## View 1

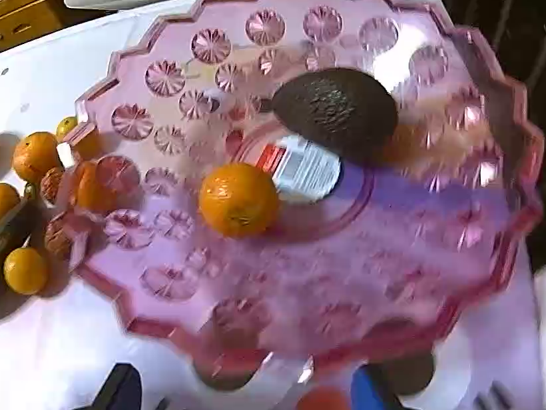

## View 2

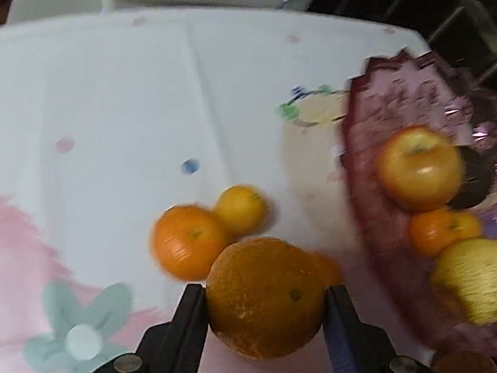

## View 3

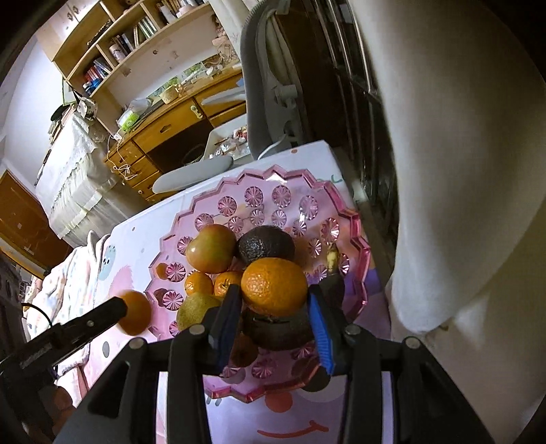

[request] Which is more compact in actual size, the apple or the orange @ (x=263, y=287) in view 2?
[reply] orange
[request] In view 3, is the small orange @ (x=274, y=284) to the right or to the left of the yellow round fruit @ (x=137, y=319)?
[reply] right
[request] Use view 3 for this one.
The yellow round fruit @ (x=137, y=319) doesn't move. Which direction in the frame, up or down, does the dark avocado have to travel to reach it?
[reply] down
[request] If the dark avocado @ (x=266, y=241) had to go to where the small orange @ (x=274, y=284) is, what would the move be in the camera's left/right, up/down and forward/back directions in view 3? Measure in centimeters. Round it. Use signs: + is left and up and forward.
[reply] -1, -2, -12
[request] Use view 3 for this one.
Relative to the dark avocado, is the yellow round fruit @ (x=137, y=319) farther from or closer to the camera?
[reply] closer
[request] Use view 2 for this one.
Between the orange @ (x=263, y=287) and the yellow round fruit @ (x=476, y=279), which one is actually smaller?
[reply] orange
